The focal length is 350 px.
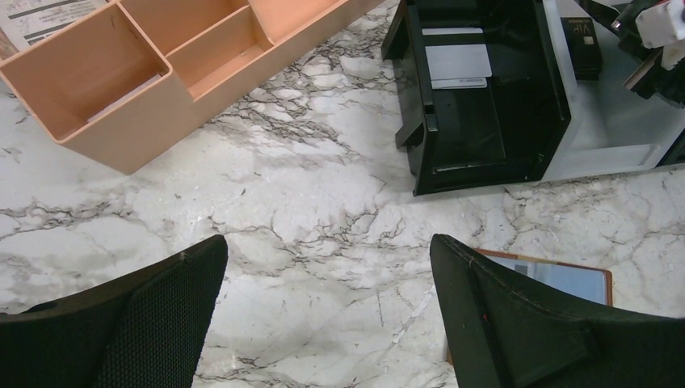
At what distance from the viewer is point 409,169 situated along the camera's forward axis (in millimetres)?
330

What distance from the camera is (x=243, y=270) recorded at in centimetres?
29.7

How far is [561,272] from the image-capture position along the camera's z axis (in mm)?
319

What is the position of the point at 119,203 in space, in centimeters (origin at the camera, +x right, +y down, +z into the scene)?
(-19.0, 0.4, 29.2)

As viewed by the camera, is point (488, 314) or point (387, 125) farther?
point (387, 125)

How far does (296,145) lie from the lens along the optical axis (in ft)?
1.05

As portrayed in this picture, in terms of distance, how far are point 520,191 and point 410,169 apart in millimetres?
114

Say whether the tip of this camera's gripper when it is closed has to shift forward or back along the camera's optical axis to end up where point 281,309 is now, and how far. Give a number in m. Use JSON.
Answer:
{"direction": "forward", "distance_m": 0.147}

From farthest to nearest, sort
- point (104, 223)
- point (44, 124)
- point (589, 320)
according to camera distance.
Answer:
1. point (104, 223)
2. point (44, 124)
3. point (589, 320)

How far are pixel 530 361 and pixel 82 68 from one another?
32.0cm

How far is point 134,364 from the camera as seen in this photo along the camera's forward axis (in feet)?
0.27

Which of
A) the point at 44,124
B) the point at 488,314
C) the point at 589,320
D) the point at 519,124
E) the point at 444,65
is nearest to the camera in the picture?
the point at 589,320

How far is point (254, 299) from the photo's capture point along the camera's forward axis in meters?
0.29

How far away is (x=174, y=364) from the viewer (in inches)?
4.00

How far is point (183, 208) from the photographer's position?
0.30 m

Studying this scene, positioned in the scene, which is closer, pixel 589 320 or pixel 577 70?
pixel 589 320

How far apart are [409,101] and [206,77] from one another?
0.18 meters

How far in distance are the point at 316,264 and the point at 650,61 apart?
272 millimetres

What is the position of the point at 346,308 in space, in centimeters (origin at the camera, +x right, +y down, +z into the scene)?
(0.1, 9.5, 30.3)

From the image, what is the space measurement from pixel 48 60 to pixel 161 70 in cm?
8.0

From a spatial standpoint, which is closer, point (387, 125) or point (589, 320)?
point (589, 320)

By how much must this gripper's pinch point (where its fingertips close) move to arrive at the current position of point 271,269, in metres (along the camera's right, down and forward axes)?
(-0.057, 0.042, 0.151)

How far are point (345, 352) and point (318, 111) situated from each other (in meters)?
0.22

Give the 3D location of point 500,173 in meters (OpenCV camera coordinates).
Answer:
(0.132, -0.021, 0.297)

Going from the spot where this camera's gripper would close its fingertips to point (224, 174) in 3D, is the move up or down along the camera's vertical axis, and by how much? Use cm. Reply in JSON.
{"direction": "up", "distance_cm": 4.0}

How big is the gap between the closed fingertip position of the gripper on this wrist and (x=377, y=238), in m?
0.17

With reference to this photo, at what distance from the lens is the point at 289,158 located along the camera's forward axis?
317 millimetres
